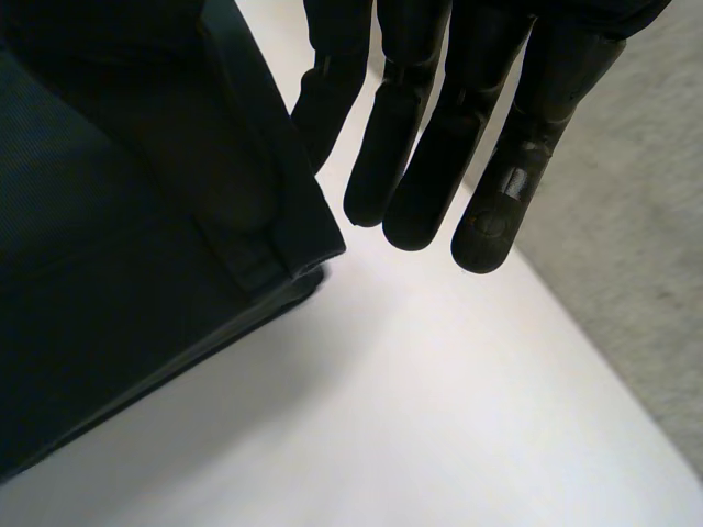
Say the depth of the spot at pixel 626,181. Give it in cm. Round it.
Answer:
Estimated at 52 cm.
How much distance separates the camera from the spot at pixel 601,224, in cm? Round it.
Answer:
Roughly 55 cm.
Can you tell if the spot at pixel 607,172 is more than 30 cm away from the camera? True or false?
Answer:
true
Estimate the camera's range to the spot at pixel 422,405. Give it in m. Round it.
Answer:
I'd estimate 0.31 m.
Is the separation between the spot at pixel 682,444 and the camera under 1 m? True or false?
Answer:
true
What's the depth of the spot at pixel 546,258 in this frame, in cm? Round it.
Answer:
59 cm.
